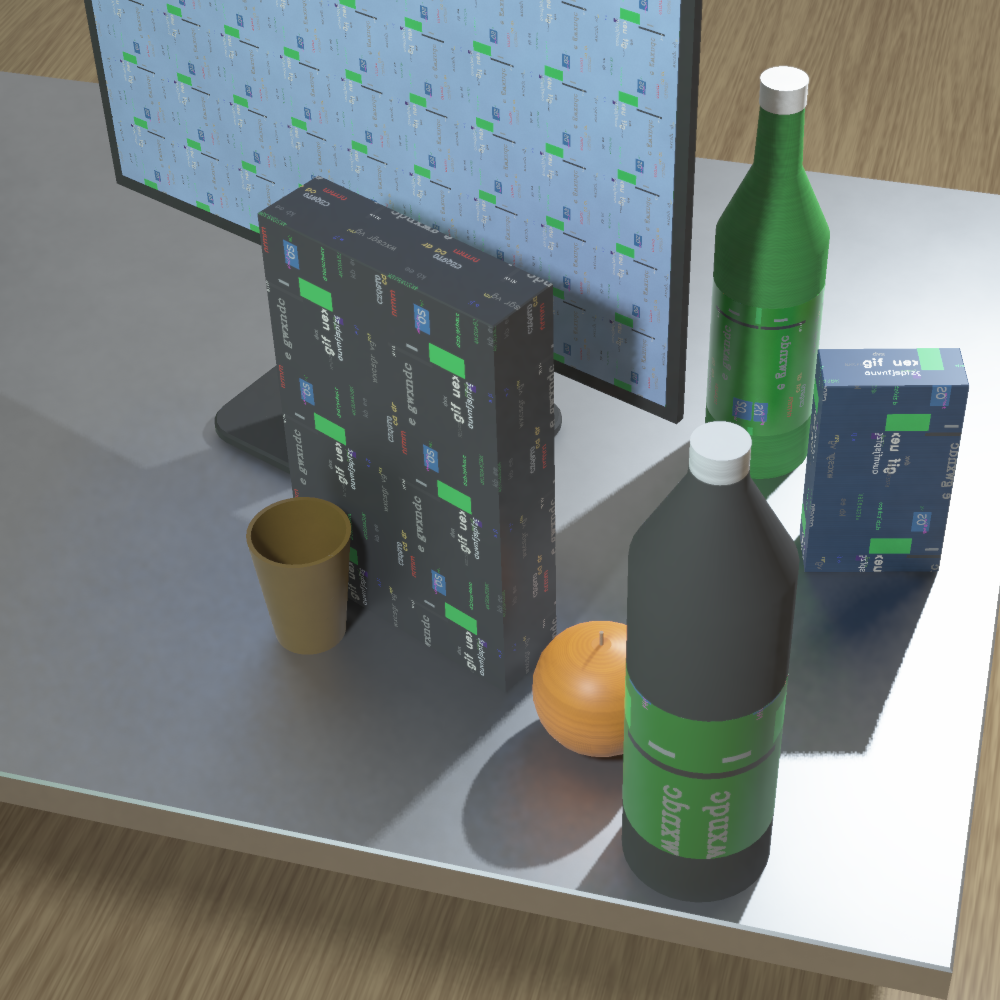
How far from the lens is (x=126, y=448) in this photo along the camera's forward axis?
1474 mm

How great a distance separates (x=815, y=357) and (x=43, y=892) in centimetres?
102.4

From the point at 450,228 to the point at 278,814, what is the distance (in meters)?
0.395

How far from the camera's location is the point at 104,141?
1.795 metres

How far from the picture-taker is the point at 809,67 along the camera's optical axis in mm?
3149

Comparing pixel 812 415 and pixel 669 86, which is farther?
pixel 812 415

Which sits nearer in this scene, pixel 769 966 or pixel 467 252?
pixel 467 252

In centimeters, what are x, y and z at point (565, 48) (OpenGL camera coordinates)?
(3.8, 26.3, -116.4)

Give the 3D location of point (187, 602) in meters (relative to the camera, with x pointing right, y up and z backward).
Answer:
(-0.211, -0.069, -1.351)

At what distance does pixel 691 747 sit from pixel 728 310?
15.19 inches

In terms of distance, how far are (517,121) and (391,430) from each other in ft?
0.670

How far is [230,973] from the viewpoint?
1908 mm

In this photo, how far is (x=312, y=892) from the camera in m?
1.977

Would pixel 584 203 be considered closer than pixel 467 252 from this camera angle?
No

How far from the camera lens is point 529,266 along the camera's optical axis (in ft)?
4.224

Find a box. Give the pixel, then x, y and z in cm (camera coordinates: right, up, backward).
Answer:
(881,458), at (24.6, 2.7, -128.8)

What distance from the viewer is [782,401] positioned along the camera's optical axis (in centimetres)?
138.5

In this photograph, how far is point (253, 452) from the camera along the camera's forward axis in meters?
1.458
